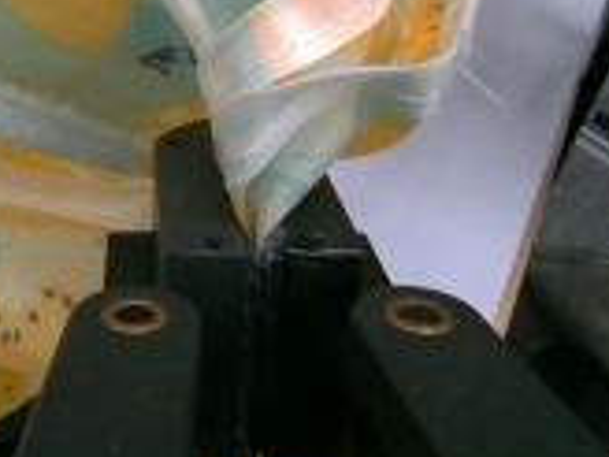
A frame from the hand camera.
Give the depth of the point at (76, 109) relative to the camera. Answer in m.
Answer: 0.126 meters from the camera.
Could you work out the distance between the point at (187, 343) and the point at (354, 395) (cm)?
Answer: It's about 1.7 centimeters.
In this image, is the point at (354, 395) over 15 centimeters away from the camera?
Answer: No
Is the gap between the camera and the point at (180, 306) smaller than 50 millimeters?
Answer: No
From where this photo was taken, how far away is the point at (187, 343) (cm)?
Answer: About 7.1 centimeters from the camera.
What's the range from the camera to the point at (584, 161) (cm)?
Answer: 141.9 centimeters or so.
